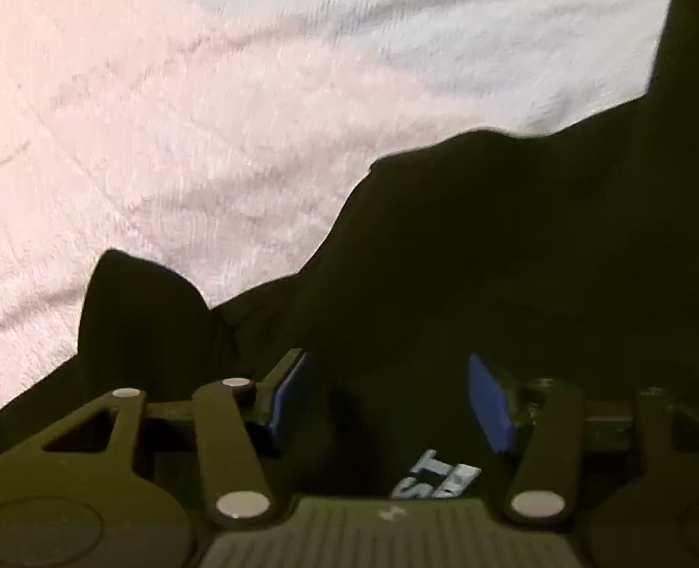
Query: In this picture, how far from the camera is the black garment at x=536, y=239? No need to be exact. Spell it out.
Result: one hundred eighty-seven millimetres
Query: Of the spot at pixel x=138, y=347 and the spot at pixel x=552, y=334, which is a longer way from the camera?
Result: the spot at pixel x=138, y=347
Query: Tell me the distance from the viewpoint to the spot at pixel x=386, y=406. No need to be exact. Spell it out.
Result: one hundred seventy-nine millimetres
